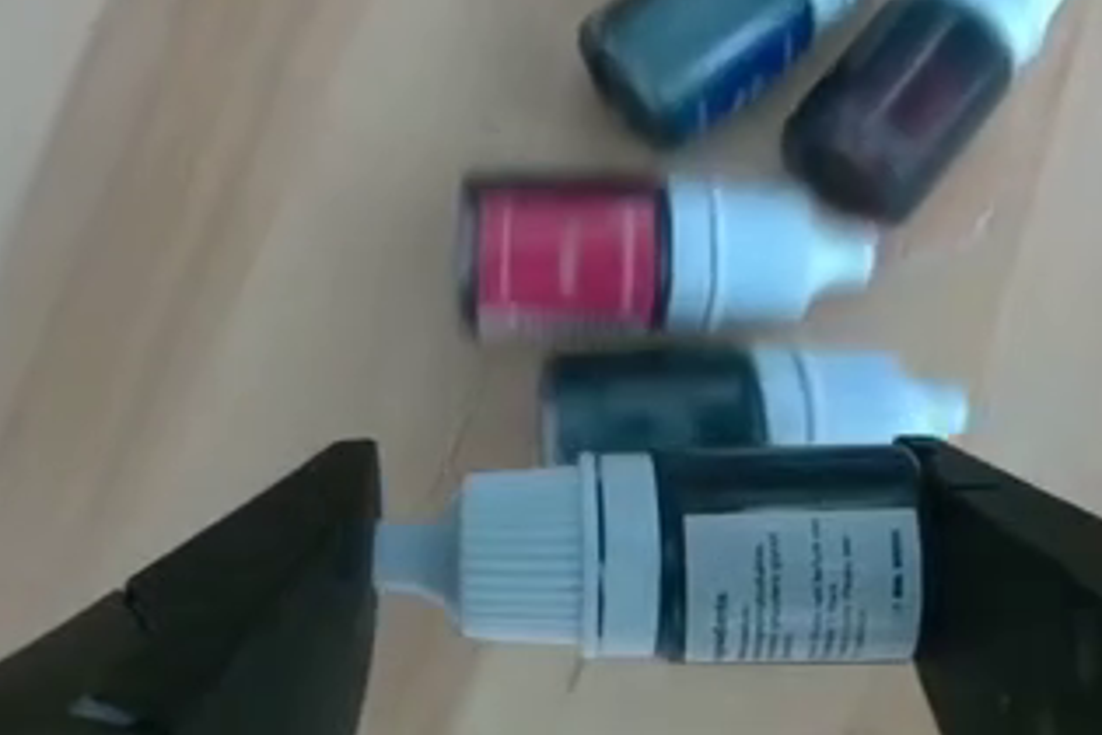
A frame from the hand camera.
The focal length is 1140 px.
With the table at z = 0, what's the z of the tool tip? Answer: The fingertips are 1.1 inches off the table.
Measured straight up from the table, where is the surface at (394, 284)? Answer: The surface at (394, 284) is 0.0 inches above the table.
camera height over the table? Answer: The lens's height over the table is 5.5 inches.
